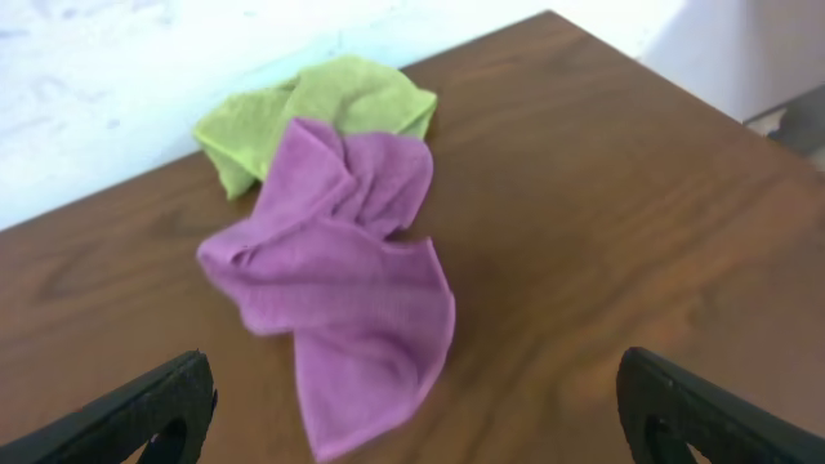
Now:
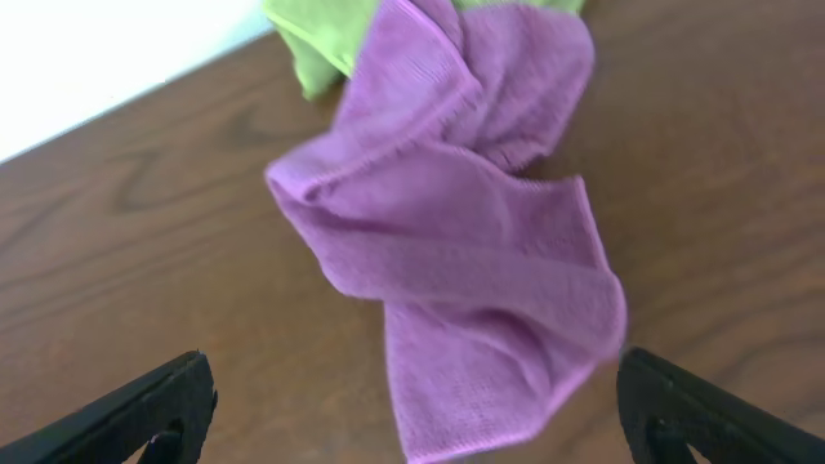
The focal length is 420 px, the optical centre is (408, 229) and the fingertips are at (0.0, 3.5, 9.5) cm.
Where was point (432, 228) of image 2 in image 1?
[327, 277]
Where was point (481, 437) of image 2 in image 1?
[370, 423]
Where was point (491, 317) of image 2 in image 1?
[373, 335]
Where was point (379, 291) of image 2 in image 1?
[289, 322]
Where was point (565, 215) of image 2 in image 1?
[421, 265]
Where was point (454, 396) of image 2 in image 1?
[349, 398]
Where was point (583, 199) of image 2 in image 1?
[432, 253]
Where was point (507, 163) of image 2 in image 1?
[379, 233]
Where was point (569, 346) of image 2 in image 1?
[426, 345]
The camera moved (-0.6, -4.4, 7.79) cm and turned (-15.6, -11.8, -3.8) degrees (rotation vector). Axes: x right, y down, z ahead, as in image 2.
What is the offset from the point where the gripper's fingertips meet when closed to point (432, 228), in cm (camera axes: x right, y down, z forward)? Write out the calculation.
Same point in image 1: (327, 277)
Lens distortion: small
Corrected for the turn = (327, 277) rotated by (15.6, 11.8, 3.8) degrees = (416, 159)
Disparity in y = 159 - 228 = -69 px
Pixels from centre = 159 - 229 = -70 px
Depth = (focal length * move down - pixels from centre * move ahead) / disparity = (420 * (-4.4) - (-70) * 7.79) / (-69) = (-1848 - (-545.3)) / (-69) = -1302.7 / (-69) = 18.9 cm
Right of the camera = (x - centre x) * depth / focal length = (432 - 408) * 18.9 / 420 = 1.1 cm
Down from the camera = (y - centre y) * depth / focal length = (228 - 229) * 18.9 / 420 = 0.0 cm
Offset = (right, down, depth) - fingertips = (1.1, 0.0, 18.9) - (0.0, 3.5, 9.5) = (1.1, -3.5, 9.4) cm
Between the fingers? no
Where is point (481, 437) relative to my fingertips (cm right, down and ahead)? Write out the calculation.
Same point in image 1: (370, 423)
Lens distortion: small
Corrected for the turn = (370, 423) rotated by (15.6, 11.8, 3.8) degrees = (449, 297)
Disparity in y = 297 - 437 = -140 px
Pixels from centre = 297 - 229 = 68 px
Depth = (focal length * move down - pixels from centre * move ahead) / disparity = (420 * (-4.4) - 68 * 7.79) / (-140) = (-1848 - 529.72) / (-140) = -2377.72 / (-140) = 17.0 cm
Right of the camera = (x - centre x) * depth / focal length = (481 - 408) * 17.0 / 420 = 3.0 cm
Down from the camera = (y - centre y) * depth / focal length = (437 - 229) * 17.0 / 420 = 8.4 cm
Offset = (right, down, depth) - fingertips = (3.0, 8.4, 17.0) - (0.0, 3.5, 9.5) = (3.0, 4.9, 7.5) cm
Between the fingers? no
